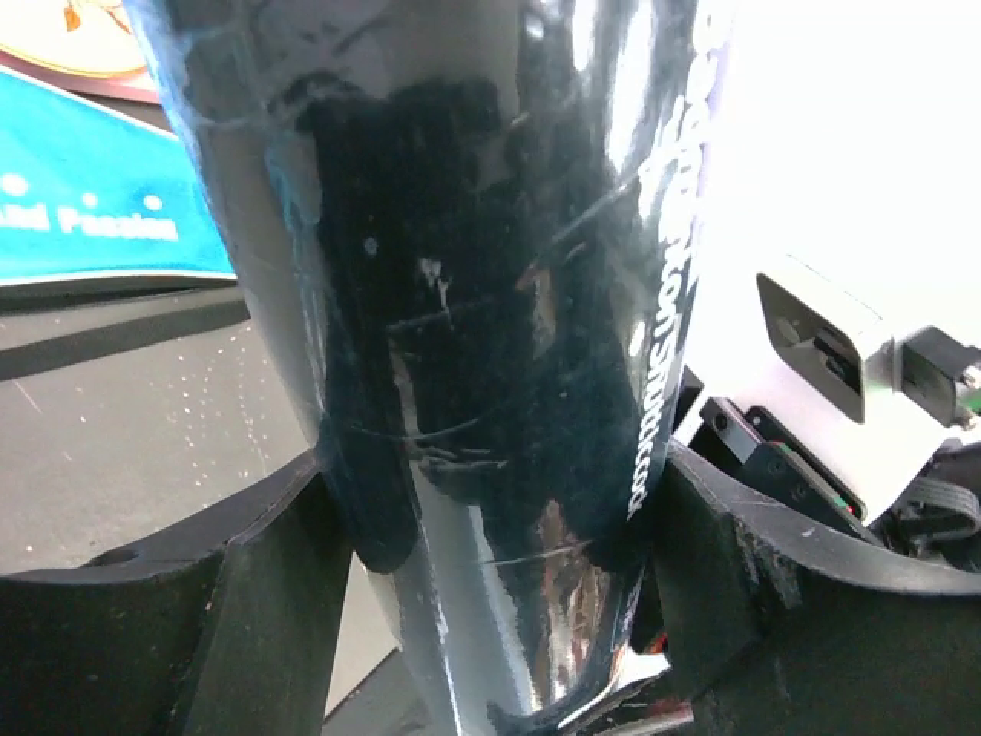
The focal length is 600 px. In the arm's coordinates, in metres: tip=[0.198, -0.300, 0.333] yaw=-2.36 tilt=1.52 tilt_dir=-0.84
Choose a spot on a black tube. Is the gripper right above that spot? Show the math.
Black tube: at (454, 184)
Spot straight below the gripper: (60, 629)
Gap right in the picture ~ -0.073 m (measured in the arm's xy plane; from this camera angle, the point appears right of the landing spot)
Gap up in the picture ~ -0.021 m (measured in the arm's xy plane; from this camera angle, the point appears above the landing spot)
Picture right, in the arm's axes = (cos(yaw), sin(yaw)) = (cos(-2.36), sin(-2.36)) = (-0.710, -0.704)
Picture up, in the arm's axes = (-sin(yaw), cos(yaw)) = (0.704, -0.710)
Move = gap right * picture right + gap up * picture up = -0.073 * (-0.710, -0.704) + (-0.021) * (0.704, -0.710) = (0.037, 0.066) m
New position = tip + move = (0.198, -0.300) + (0.037, 0.066) = (0.235, -0.234) m
Length of the move = sqrt(0.037**2 + 0.066**2) = 0.076 m
Lined up (within 0.02 m)? 0.076 >= 0.02, so no
